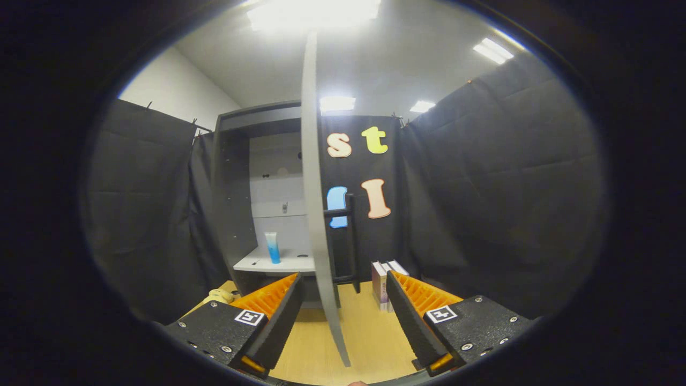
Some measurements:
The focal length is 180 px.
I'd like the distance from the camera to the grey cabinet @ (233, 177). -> 58.3 cm.
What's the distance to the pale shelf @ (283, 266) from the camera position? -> 51.5 cm.
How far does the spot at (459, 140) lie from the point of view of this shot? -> 83.3 cm.
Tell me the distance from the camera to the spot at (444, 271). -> 88.3 cm.
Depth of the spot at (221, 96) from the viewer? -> 157.9 cm.
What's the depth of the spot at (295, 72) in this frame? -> 169.5 cm.
